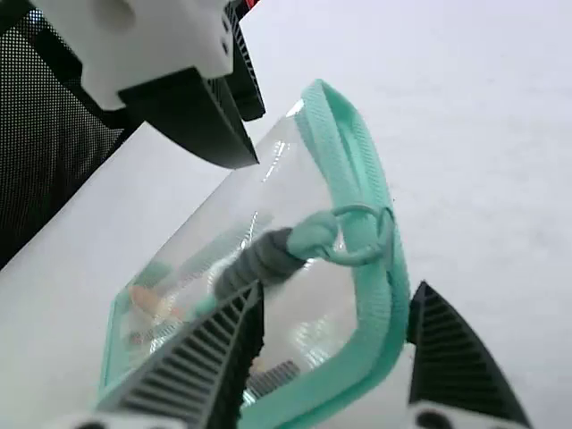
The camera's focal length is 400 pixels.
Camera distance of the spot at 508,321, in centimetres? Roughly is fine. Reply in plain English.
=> 18 cm, roughly.
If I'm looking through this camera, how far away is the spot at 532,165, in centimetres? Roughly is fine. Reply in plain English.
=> 22 cm, roughly.
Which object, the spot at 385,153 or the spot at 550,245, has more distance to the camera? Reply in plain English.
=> Farther: the spot at 385,153
